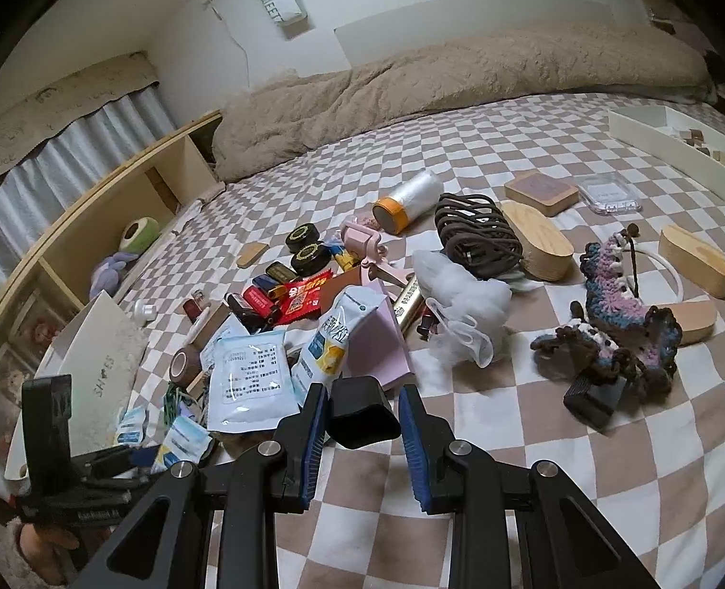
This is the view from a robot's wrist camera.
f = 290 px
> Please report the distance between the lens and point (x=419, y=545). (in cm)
approx. 10.6 centimetres
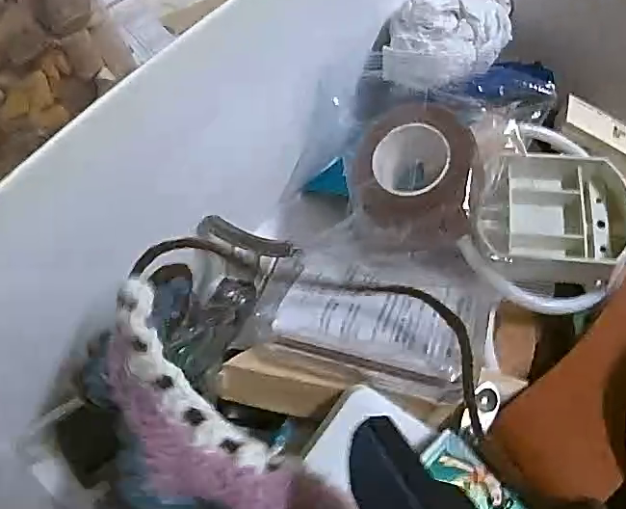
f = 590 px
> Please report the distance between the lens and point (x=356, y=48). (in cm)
approx. 24.7 centimetres
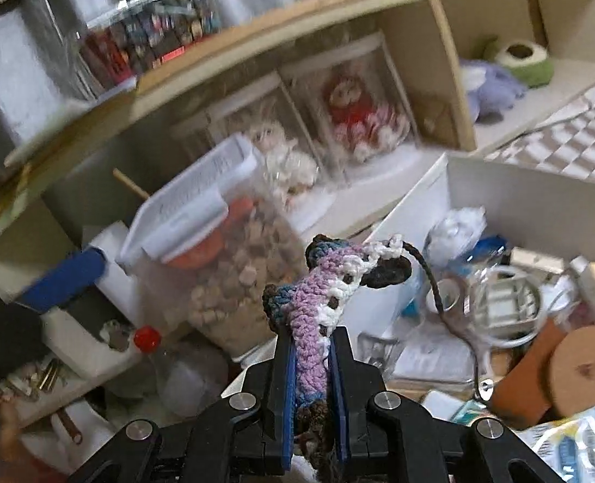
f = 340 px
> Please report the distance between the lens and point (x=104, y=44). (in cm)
approx. 26.9 centimetres
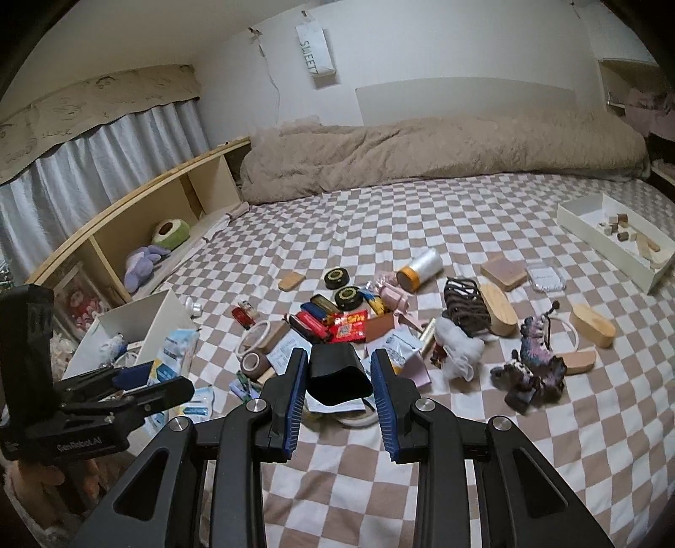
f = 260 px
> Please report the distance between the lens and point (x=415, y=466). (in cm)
approx. 21.6 centimetres
